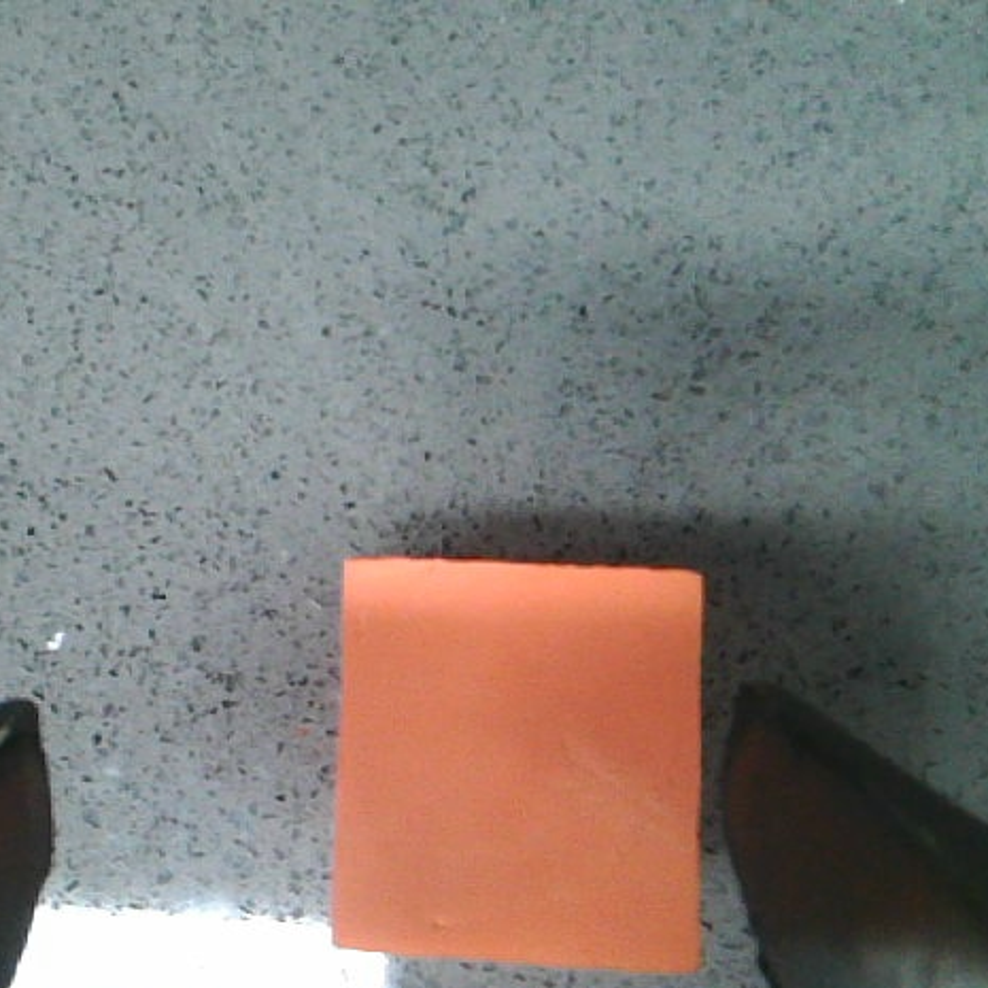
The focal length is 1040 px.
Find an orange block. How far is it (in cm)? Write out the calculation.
Pixel: (521, 738)
Endpoints: (515, 962), (529, 565)
Size in the image = √((529 − 515)² + (962 − 565)²) = 397 px
Real size ≈ 6.2 cm
Depth = focal length × real size / size in the image = 1040 × 6.2 / 397 = 16.2 cm
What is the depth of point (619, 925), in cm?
16.3
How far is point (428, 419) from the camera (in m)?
0.242
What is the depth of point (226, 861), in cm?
22.5
